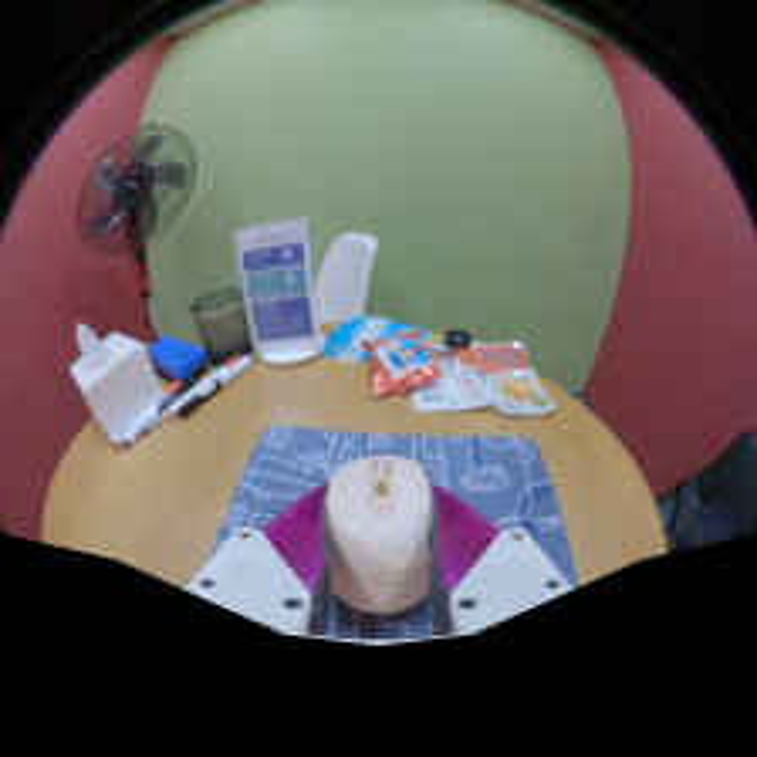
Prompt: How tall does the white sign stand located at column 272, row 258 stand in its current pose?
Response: approx. 19 cm

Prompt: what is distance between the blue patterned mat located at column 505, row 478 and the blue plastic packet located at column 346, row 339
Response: approx. 32 cm

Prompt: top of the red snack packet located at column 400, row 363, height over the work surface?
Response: approx. 3 cm

